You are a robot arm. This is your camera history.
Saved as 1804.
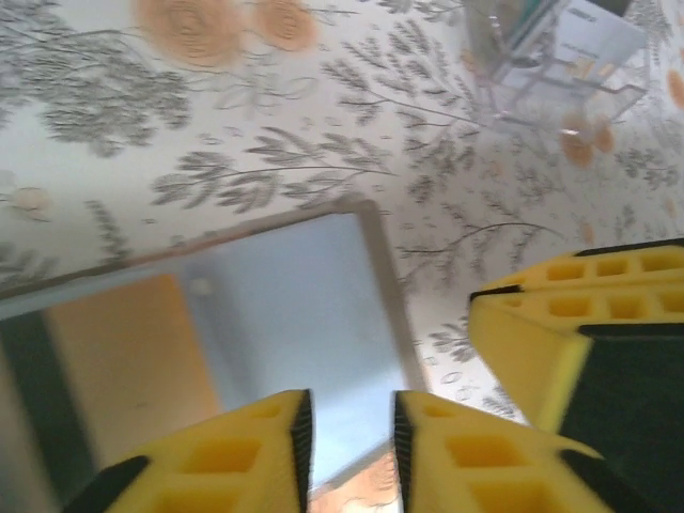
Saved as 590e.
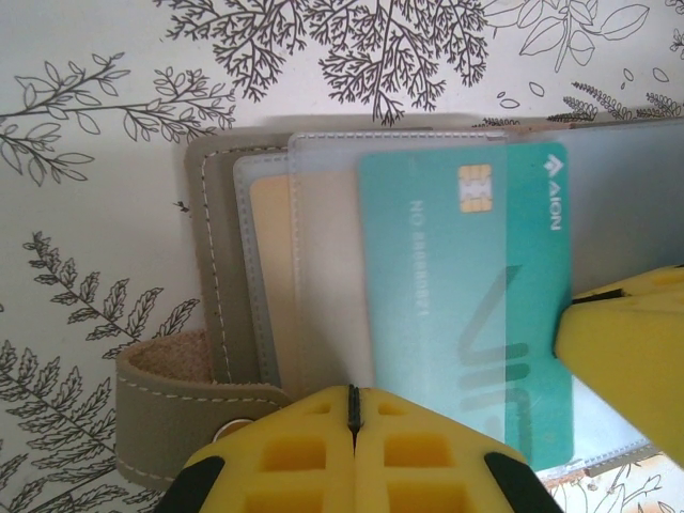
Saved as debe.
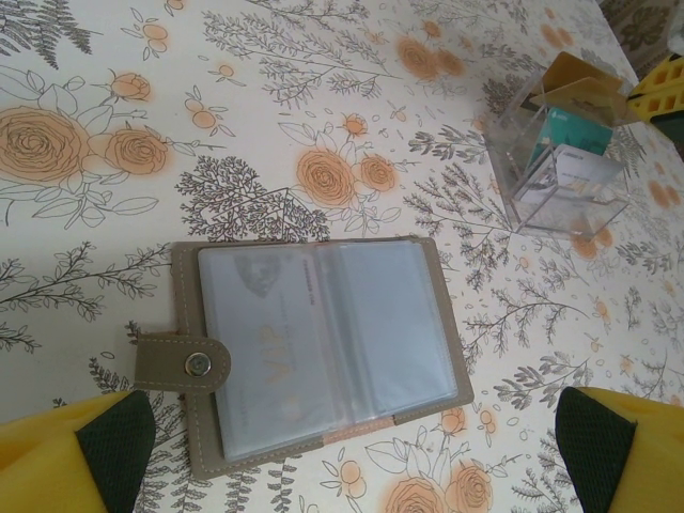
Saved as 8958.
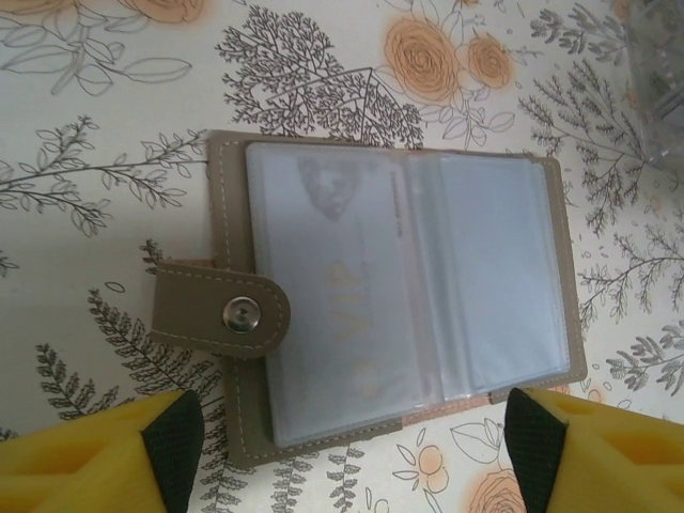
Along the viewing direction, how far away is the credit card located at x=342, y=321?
13.7 cm
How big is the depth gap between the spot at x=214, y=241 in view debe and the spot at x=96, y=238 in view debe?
2.8 cm
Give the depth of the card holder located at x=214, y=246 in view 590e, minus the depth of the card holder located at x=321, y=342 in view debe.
-11.8 cm
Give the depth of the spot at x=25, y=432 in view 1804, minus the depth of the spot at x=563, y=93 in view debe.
-21.5 cm
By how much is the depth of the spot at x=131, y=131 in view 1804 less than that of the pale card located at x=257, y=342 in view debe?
4.9 cm
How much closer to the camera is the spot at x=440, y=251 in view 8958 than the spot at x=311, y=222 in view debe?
8.1 cm
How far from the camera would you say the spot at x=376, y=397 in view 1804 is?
17.7 cm
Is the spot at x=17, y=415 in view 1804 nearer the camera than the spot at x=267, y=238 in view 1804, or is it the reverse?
the spot at x=17, y=415 in view 1804
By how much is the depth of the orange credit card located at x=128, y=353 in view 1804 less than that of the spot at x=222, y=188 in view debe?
9.7 cm
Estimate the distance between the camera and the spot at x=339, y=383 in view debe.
20.4 cm
